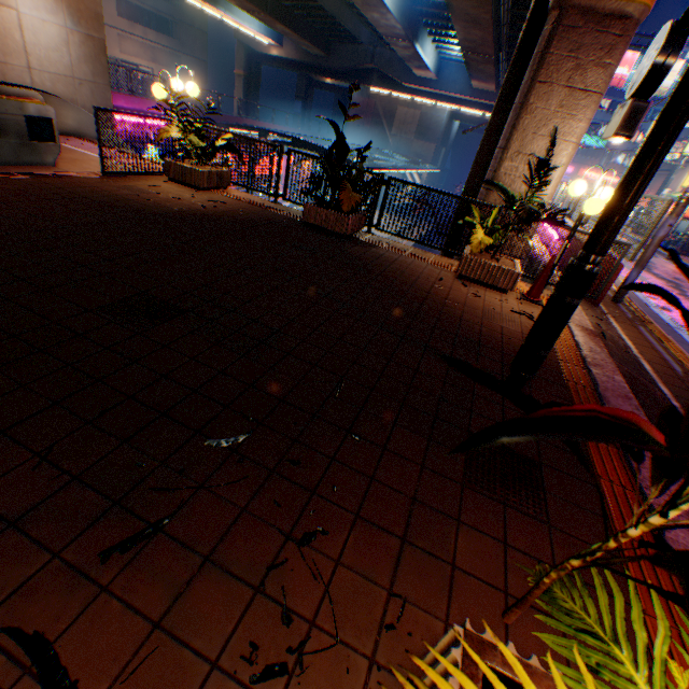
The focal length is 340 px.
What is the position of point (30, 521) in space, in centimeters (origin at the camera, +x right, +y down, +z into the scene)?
(-149, 84, 163)

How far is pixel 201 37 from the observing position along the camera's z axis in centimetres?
4447

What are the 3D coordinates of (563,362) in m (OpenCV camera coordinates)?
(2.79, 0.23, 4.38)

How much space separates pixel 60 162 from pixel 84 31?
10245mm

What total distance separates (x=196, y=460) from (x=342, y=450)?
3.09 feet

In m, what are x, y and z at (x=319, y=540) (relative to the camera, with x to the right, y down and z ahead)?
(-0.14, 1.05, 1.85)

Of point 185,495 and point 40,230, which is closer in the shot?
point 185,495

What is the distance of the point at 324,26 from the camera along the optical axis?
98.8 feet

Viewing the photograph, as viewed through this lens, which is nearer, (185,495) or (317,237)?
(185,495)

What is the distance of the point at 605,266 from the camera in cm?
673

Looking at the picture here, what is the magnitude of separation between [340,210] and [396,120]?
44693 mm

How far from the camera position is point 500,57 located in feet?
75.5

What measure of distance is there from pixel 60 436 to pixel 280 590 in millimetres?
1558

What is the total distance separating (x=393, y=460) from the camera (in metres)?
2.43

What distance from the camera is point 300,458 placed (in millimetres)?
2273

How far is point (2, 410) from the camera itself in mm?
2092

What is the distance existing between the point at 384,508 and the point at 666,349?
7.02 metres

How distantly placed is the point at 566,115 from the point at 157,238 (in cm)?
763

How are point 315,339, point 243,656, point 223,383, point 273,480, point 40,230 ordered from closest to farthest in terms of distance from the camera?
1. point 243,656
2. point 273,480
3. point 223,383
4. point 315,339
5. point 40,230

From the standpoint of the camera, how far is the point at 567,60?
623 centimetres

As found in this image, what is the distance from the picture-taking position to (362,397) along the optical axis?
293 cm

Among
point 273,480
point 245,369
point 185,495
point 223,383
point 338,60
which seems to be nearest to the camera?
point 185,495
